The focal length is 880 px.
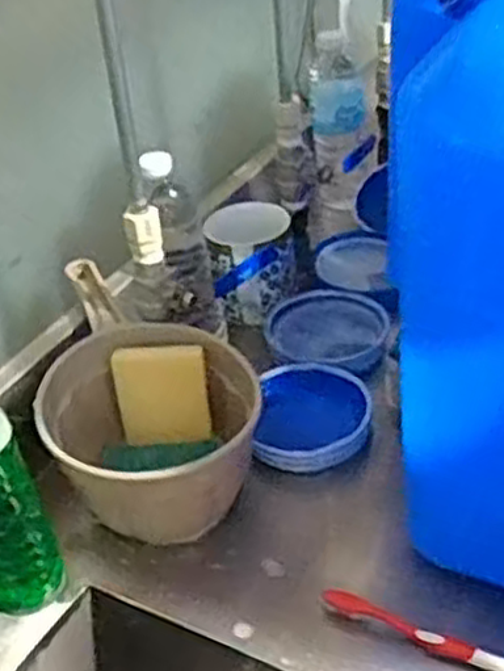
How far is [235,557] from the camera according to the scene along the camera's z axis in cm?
68.9

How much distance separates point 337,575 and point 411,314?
0.801 ft

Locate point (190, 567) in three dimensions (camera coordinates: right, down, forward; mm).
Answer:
(-47, 184, 685)

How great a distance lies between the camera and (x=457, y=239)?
46.7 cm

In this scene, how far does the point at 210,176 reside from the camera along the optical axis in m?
1.113

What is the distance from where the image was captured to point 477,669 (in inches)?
22.91

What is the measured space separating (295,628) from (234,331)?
358mm

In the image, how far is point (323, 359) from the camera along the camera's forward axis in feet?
2.810

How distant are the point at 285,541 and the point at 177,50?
62.8cm

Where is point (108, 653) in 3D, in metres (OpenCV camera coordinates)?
(-0.137, 0.305, 0.828)

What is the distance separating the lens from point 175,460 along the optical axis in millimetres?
743

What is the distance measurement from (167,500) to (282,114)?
1.397 feet

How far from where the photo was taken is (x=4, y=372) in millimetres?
733

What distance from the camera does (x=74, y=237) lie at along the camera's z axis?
0.871 meters

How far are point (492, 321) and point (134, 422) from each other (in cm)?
36.8

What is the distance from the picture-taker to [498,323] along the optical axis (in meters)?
0.483

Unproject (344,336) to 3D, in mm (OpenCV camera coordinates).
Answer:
(95, 3, 898)
